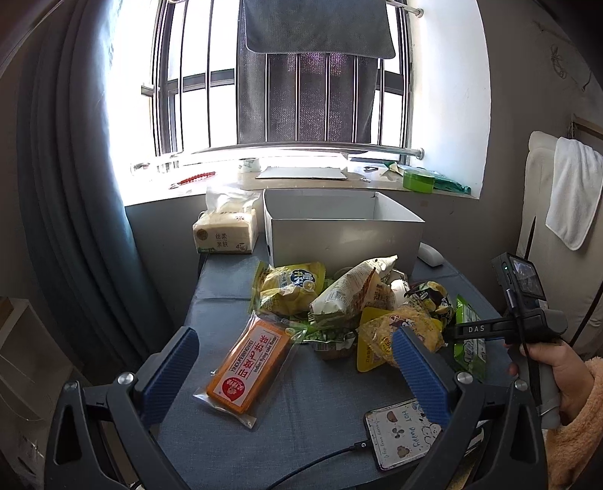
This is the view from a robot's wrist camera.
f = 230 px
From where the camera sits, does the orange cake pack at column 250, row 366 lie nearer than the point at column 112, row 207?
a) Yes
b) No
a
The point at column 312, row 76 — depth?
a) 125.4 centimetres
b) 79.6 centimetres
b
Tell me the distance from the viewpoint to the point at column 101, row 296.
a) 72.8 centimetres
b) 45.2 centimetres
b
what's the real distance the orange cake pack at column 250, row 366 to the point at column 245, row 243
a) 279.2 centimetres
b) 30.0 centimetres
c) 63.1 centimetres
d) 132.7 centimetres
b
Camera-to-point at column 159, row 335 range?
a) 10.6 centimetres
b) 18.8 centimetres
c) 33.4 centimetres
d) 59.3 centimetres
d
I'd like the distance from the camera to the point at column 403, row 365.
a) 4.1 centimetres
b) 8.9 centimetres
b
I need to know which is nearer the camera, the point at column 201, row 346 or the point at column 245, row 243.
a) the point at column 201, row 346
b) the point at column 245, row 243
a
